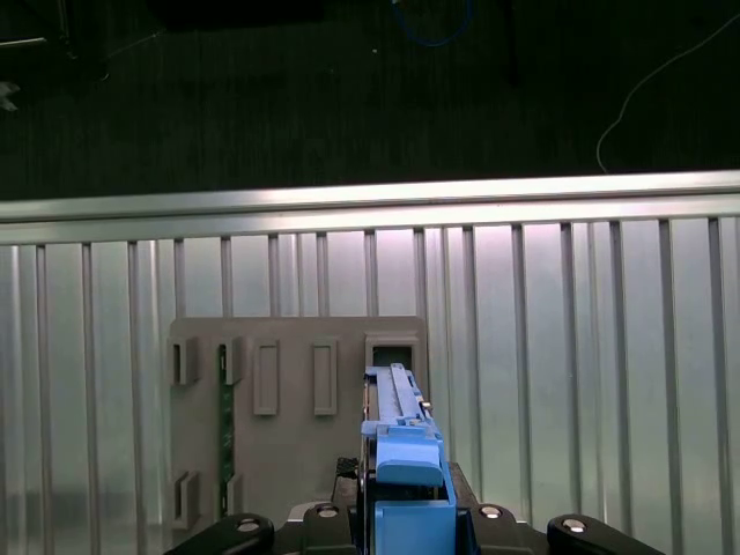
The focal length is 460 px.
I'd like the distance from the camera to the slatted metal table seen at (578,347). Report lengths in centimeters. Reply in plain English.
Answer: The slatted metal table seen at (578,347) sits 37 centimeters from the camera.
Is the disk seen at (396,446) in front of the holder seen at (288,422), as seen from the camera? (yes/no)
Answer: Yes
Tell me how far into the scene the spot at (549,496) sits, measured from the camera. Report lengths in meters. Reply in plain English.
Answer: The depth of the spot at (549,496) is 0.37 meters.
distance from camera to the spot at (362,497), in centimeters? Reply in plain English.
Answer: In this image, the depth of the spot at (362,497) is roughly 12 centimeters.
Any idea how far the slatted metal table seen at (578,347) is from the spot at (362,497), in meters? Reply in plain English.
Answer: As the crow flies, the slatted metal table seen at (578,347) to the spot at (362,497) is 0.30 meters.
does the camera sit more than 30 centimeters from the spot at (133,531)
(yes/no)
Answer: Yes
